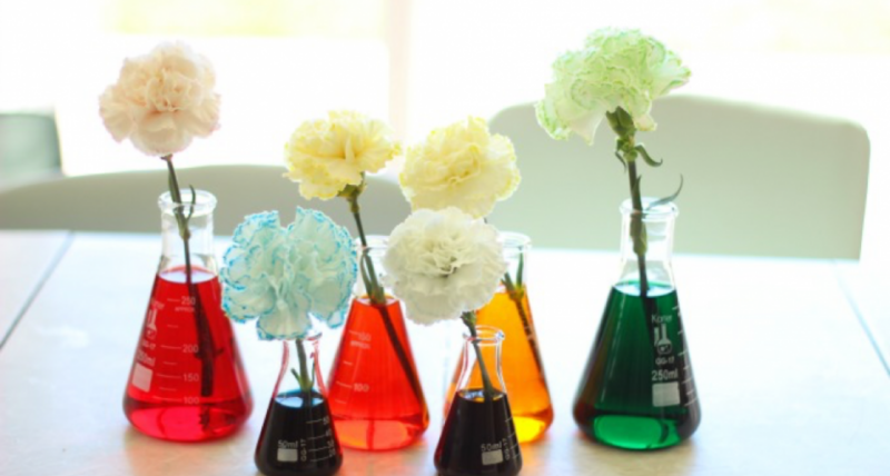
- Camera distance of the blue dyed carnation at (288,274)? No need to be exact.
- 107 centimeters
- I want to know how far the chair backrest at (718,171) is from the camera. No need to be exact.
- 190 centimeters
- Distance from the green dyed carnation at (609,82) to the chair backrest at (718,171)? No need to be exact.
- 83 centimeters
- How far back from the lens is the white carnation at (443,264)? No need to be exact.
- 104 centimeters
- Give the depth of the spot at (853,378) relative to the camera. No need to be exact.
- 137 centimeters
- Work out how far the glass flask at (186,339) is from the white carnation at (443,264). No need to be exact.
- 23 centimeters
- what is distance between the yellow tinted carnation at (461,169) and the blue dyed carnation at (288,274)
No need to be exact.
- 12 centimeters
